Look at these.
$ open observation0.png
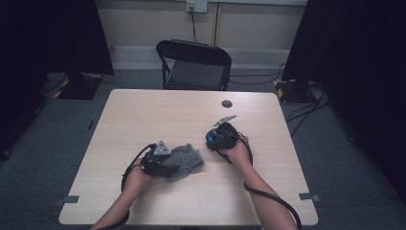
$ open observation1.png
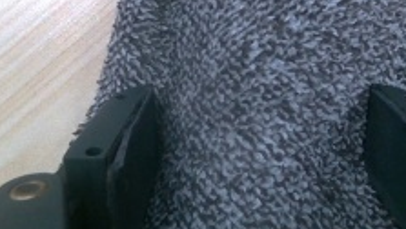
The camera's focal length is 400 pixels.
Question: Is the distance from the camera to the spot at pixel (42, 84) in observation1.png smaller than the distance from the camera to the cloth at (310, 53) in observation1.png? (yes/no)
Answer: No

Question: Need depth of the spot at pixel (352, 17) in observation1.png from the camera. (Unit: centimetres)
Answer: ~9.8 centimetres

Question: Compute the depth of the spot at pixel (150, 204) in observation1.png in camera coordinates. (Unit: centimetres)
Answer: ~9.2 centimetres

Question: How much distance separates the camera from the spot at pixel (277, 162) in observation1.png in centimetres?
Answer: ~9.0 centimetres

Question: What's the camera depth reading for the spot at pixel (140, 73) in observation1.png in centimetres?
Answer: ~10.2 centimetres

